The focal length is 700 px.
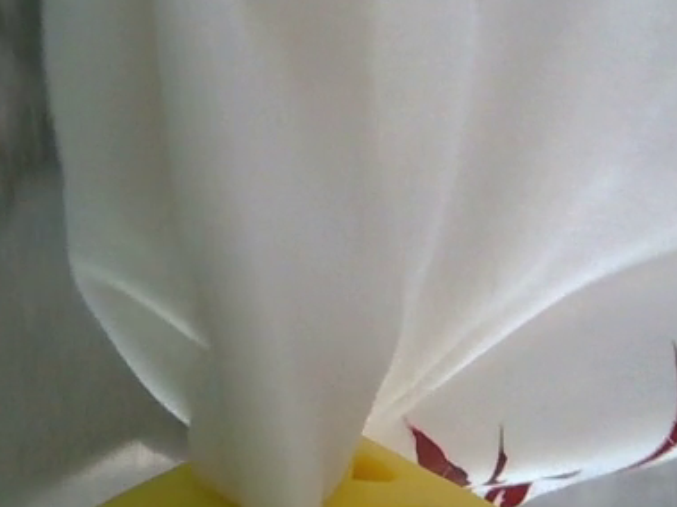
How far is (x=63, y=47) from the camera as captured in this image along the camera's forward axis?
8.1 centimetres

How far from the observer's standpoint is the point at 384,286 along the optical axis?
3.79 inches

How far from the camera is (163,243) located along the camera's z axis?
0.085 meters

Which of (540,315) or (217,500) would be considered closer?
(217,500)

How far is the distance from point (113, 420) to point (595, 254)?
92 mm

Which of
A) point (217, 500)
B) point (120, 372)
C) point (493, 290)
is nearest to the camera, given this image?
point (217, 500)

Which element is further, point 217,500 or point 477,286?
point 477,286

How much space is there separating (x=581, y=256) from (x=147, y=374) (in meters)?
0.084

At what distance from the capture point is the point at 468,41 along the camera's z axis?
11.1cm

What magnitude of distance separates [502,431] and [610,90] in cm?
6.8

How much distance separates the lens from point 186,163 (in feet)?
0.269

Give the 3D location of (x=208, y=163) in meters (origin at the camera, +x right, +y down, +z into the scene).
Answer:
(-0.015, -0.011, 0.081)

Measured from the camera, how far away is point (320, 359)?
0.081 meters

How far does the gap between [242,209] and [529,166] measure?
0.205ft

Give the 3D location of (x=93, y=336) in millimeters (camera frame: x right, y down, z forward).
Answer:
(-33, 11, 94)

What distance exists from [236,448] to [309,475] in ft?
0.035

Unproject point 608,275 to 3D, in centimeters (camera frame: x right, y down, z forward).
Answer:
(5.1, 0.4, 13.8)

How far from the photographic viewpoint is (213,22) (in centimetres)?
8.1

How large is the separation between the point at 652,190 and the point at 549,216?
31 mm

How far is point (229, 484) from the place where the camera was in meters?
0.080

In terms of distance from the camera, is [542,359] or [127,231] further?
[542,359]

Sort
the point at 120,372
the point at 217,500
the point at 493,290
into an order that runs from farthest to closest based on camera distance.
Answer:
the point at 493,290, the point at 120,372, the point at 217,500

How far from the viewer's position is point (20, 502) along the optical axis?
0.306ft
